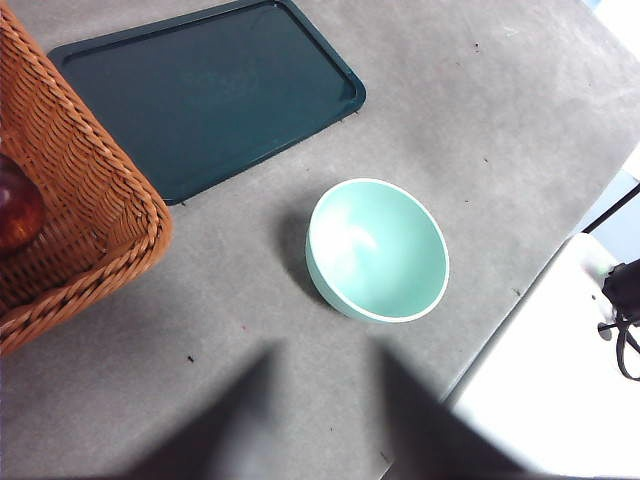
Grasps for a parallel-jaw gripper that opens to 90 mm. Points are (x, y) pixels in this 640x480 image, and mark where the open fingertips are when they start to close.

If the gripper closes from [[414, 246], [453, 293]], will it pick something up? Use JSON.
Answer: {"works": false, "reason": "finger_hits_object"}

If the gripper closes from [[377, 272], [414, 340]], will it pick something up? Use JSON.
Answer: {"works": true}

